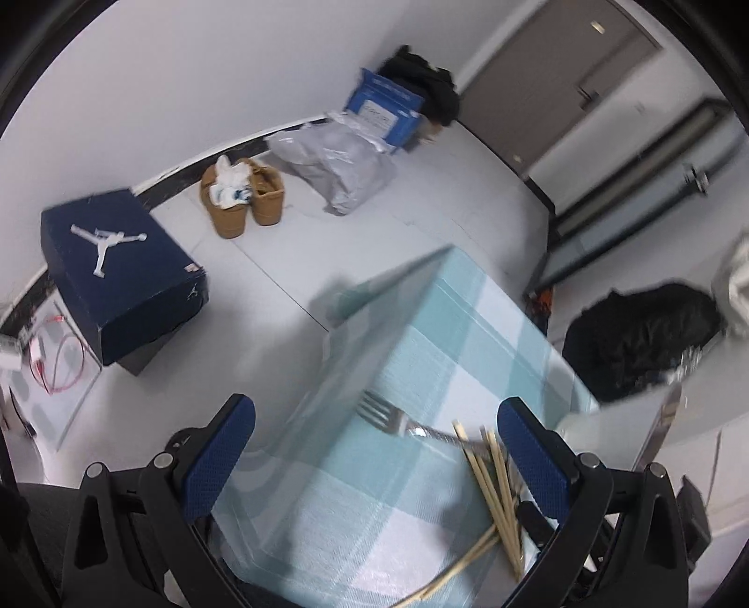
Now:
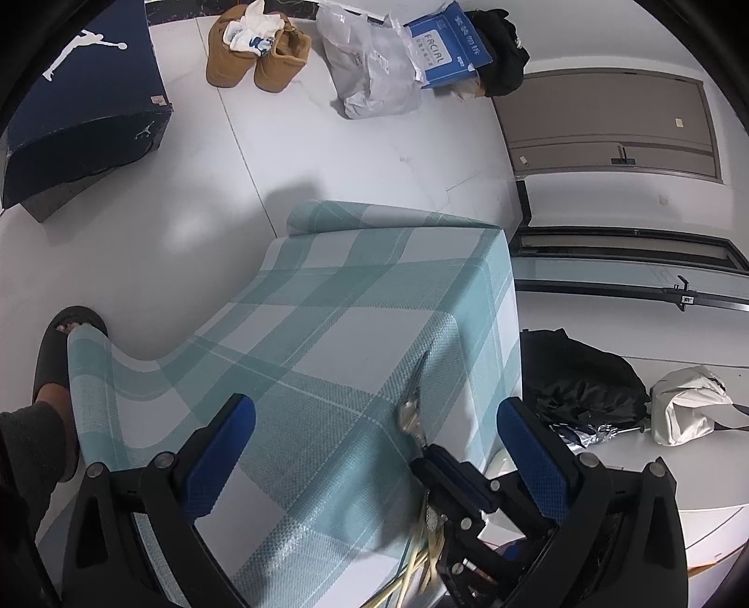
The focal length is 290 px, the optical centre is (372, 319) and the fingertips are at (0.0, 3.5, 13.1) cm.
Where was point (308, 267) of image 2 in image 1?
[348, 344]
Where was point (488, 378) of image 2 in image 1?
[496, 363]
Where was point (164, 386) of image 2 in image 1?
[266, 459]
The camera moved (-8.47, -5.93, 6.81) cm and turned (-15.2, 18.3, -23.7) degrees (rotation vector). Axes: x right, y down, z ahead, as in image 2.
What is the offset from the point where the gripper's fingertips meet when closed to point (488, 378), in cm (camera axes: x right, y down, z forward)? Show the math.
Match in image 1: (496, 363)
Lens distortion: small
With the camera's turn undone = (496, 363) rotated by (15.2, -18.3, 23.7) degrees = (387, 311)
Disparity in x = 387 - 488 = -101 px
Pixels from centre = 387 - 372 = 15 px
Depth = (focal length * move right - pixels from centre * move ahead) / disparity = (290 * (-8.47) - 15 * 6.81) / (-101) = (-2456.3 - 102.15) / (-101) = -2558.45 / (-101) = 25.3 cm
Right of the camera ~ 10.9 cm
Down from the camera ~ 5.6 cm
From the fingertips = (right, down, depth) - fingertips = (10.9, 5.6, 25.3) - (0.0, 3.5, 13.1) = (10.9, 2.1, 12.2) cm
Between the fingers? no
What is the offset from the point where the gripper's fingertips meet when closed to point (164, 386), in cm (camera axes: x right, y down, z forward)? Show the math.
Match in image 1: (266, 459)
Lens distortion: large, but it has little effect on this depth
With the camera's turn undone = (266, 459) rotated by (15.2, -18.3, 23.7) degrees = (116, 314)
Disparity in y = 314 - 386 = -72 px
Pixels from centre = 314 - 319 = -5 px
Depth = (focal length * move down - pixels from centre * move ahead) / disparity = (290 * (-5.93) - (-5) * 6.81) / (-72) = (-1719.7 - (-34.05)) / (-72) = -1685.65 / (-72) = 23.4 cm
Right of the camera ~ -21.4 cm
Down from the camera ~ 6.9 cm
From the fingertips = (right, down, depth) - fingertips = (-21.4, 6.9, 23.4) - (0.0, 3.5, 13.1) = (-21.4, 3.4, 10.3) cm
Between the fingers? no
